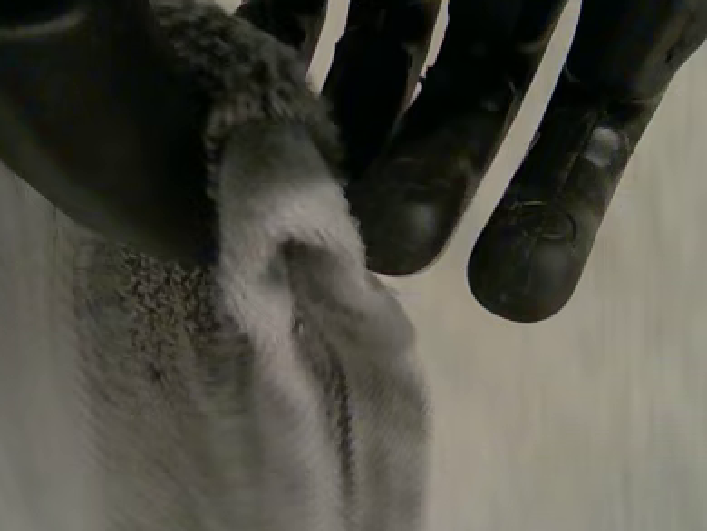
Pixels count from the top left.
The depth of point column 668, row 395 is 22.3 inches.
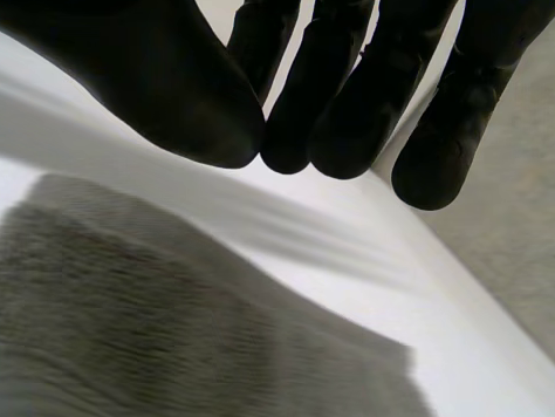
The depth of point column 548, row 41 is 26.7 inches.
